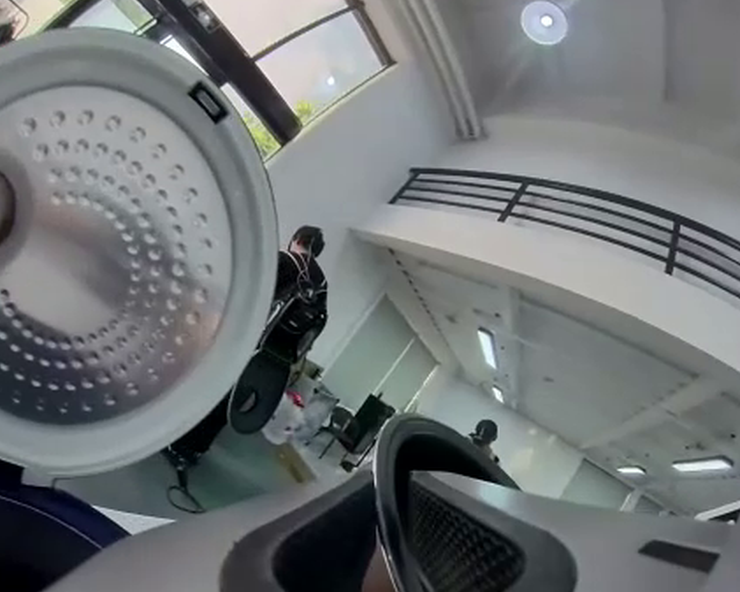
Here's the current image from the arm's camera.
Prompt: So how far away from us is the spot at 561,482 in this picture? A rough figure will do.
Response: 3.9 m

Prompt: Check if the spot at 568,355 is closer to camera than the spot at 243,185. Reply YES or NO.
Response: NO

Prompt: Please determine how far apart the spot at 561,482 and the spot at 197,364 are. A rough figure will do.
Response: 6.8 m

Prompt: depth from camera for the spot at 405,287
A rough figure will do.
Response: 4.3 m

